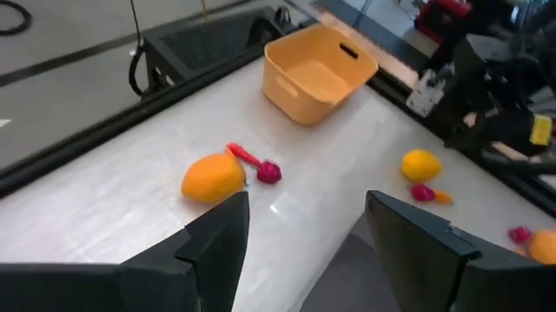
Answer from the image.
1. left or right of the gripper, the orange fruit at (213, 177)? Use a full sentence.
Measured against the claw, the orange fruit at (213, 177) lies left.
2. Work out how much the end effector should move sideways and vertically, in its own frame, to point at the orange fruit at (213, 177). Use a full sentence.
The in-plane displacement from the gripper axis to the orange fruit at (213, 177) amounts to 0.09m left and 0.08m down.
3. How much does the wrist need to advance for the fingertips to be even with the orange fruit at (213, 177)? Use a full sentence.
Projected onto the approach axis, the distance from the fingertips to the orange fruit at (213, 177) comes to 0.21m.
